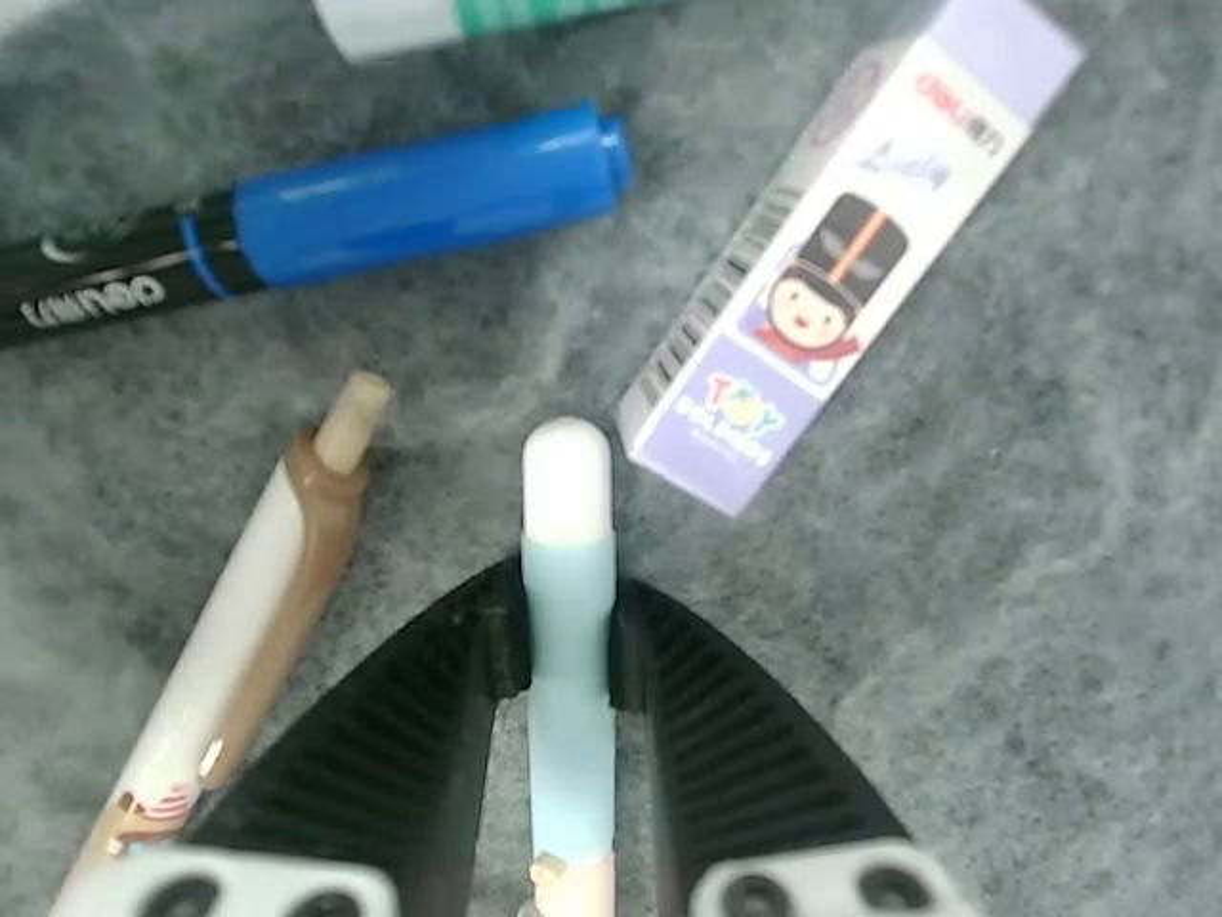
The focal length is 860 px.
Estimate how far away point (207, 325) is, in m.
0.104
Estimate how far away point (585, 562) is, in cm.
11.5
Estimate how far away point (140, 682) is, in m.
0.118
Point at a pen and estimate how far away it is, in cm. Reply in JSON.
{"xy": [291, 554], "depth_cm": 10.4}
